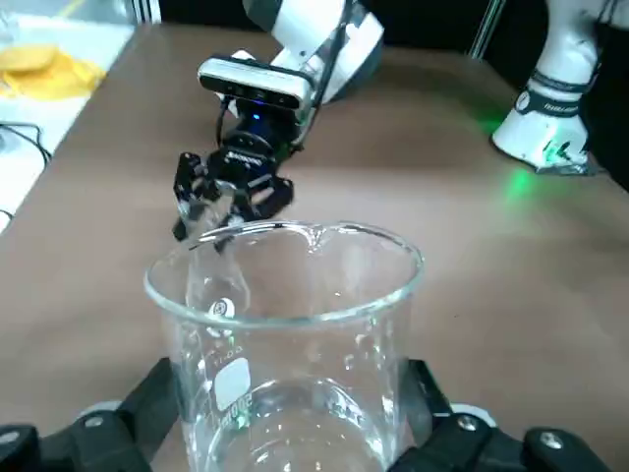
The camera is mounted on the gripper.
Less than 100 centimetres between the lens and the point at <455, 229>? Answer yes or no.
yes
Could you work out the distance between the point at <290, 78> and the point at <332, 78>? A rough figure will do. Write numbers in words.
seven centimetres
Measure the point at <612, 408> to the point at <364, 422>, straight line. A rough figure will do. Write numbers in words.
forty-seven centimetres
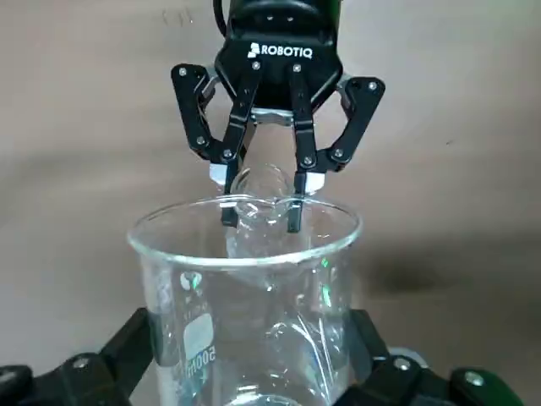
Less than 80 centimetres between the lens and the point at <67, 244>? Answer yes or no.
yes
Could you work out the distance between the point at <424, 96> and the point at <274, 96>? A rough figure will do. Write numbers in words.
thirty-one centimetres
Measure the point at <269, 273> to the point at <35, 24>, straight line. A rough figure will do. Write numbers in words.
forty-nine centimetres
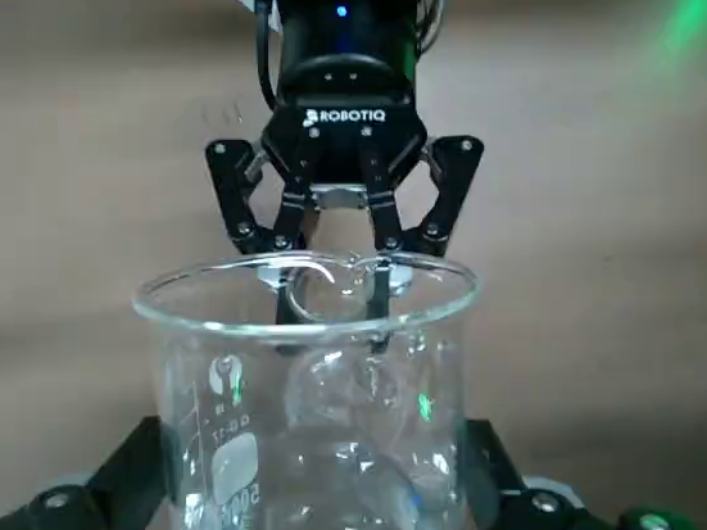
Less than 100 centimetres between the lens and the point at <669, 163>? Answer yes or no.
yes
Could you work out the distance between the point at <418, 26> and the point at <580, 370>? A rough figure will do. Write numbers in words.
twenty-seven centimetres
Measure the point at <412, 412> to the point at <669, 163>, straight line. A rough figure will do. Write numbers in words.
forty-four centimetres
